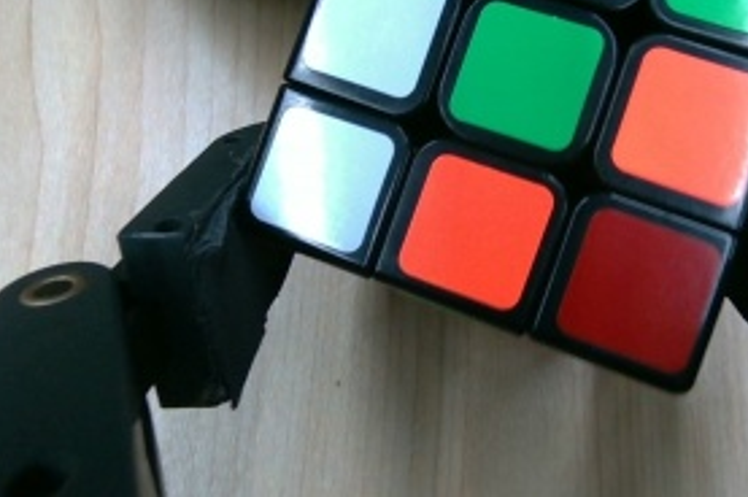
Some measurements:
please estimate depth for the cube
Use centimetres. A rough figure will do. Just the number.

6

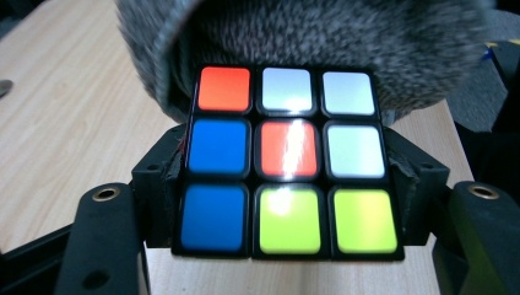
please estimate depth for the colour-tiled puzzle cube
Use centimetres. A rough figure will do. Just the number.

8

